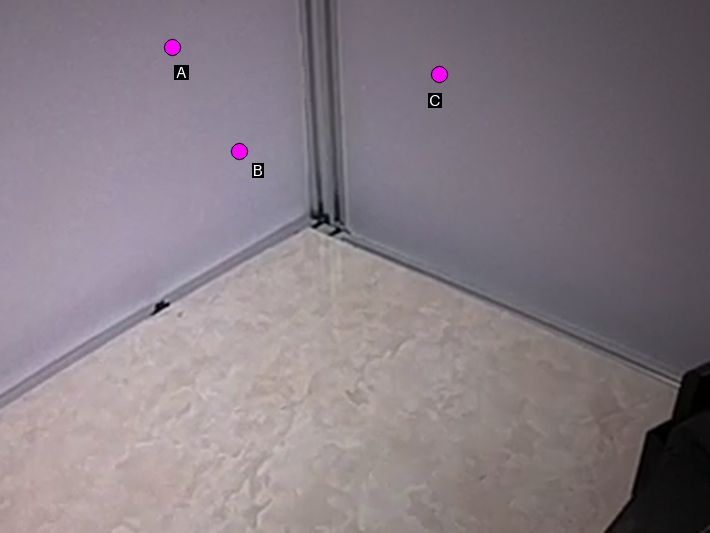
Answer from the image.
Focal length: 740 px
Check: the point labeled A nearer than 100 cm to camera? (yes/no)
yes
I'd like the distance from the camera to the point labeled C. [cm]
72.4
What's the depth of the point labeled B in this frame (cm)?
78.5
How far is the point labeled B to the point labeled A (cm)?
14.8
